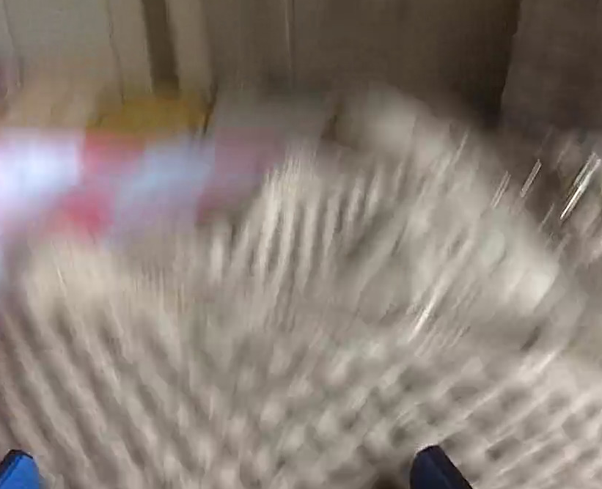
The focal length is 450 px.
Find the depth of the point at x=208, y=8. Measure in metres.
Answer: The estimated depth of the point at x=208, y=8 from the camera is 0.978 metres.
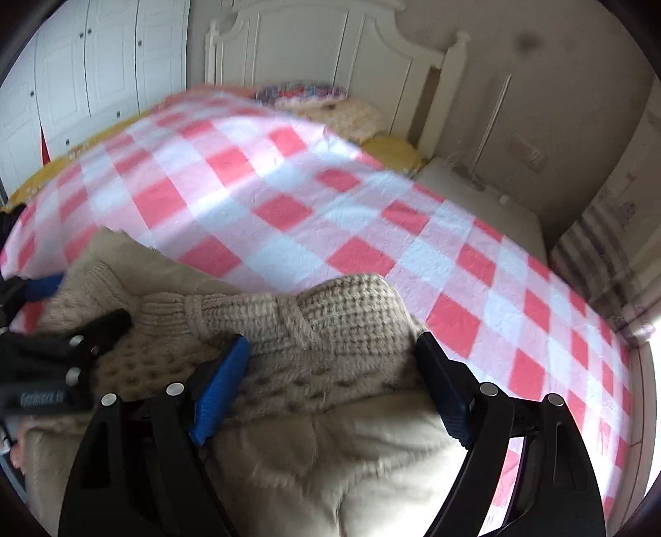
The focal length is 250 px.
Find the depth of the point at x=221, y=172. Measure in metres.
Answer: The estimated depth of the point at x=221, y=172 from the camera is 0.316 metres.
